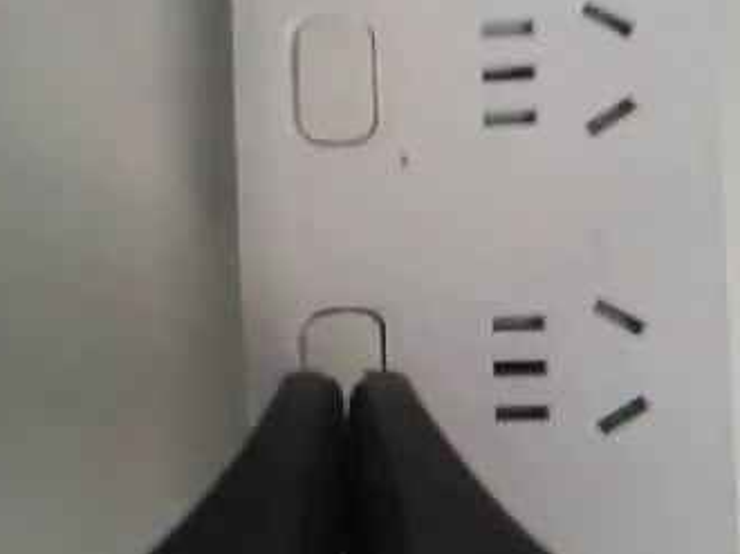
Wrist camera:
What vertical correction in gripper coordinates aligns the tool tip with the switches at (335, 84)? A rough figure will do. Move 3 cm up.
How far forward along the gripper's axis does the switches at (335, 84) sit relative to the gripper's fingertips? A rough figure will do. About 5 cm along the axis.
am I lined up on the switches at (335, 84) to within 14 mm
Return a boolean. False
